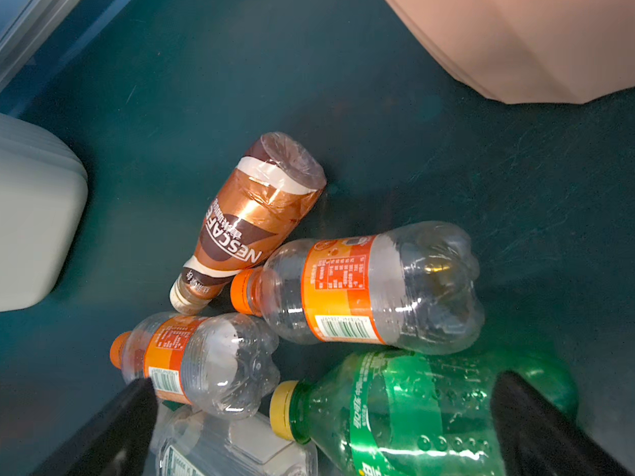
If the green bottle @ (x=396, y=414) and the brown bottle @ (x=270, y=192) swapped places, which one would move rightward in the picture, the brown bottle @ (x=270, y=192) or the green bottle @ (x=396, y=414)? -> the brown bottle
Passing an item from the spot of the green bottle @ (x=396, y=414) to the spot of the brown bottle @ (x=270, y=192), which image direction does it move: left or right? -> left
